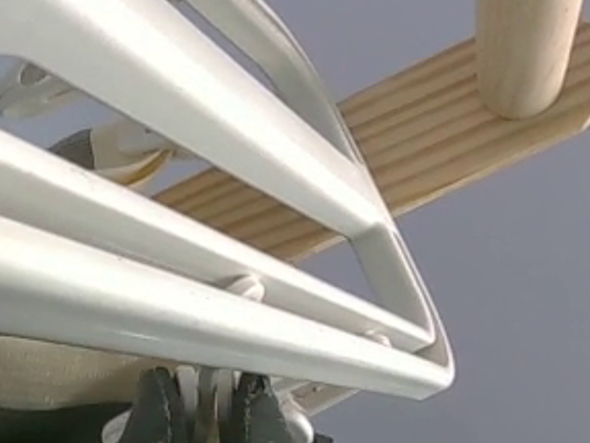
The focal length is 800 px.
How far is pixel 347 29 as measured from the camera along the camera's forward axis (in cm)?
91.2

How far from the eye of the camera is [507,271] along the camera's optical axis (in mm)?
859

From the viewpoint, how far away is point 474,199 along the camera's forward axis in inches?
34.31

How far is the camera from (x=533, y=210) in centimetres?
86.0

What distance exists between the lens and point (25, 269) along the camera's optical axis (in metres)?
0.073

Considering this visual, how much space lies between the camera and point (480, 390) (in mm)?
853

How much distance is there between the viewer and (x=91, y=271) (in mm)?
81

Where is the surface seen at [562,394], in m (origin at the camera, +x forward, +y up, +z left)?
(0.839, -0.180, -0.278)

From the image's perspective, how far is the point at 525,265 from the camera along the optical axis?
857 millimetres

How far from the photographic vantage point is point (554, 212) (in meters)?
0.855

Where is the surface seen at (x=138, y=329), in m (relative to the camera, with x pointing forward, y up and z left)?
(0.089, -0.012, 0.018)
